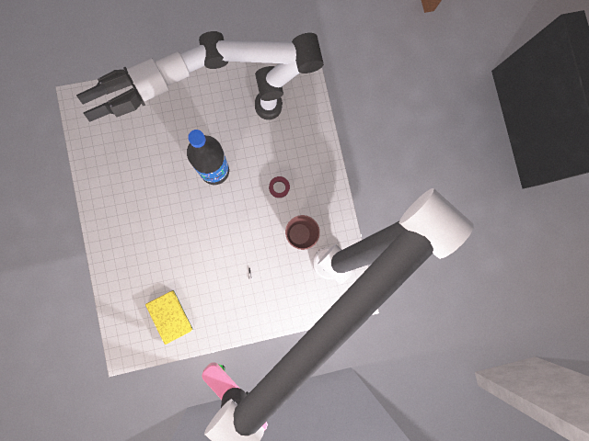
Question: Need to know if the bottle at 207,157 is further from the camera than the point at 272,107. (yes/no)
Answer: no

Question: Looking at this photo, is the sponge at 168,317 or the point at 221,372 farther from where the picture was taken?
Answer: the sponge at 168,317

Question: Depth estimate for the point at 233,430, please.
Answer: around 23.8 in

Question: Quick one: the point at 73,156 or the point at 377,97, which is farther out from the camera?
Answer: the point at 377,97

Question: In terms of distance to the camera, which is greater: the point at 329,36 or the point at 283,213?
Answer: the point at 329,36

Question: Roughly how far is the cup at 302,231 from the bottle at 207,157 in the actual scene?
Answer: around 13.2 in

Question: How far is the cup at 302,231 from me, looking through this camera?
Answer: around 42.4 in

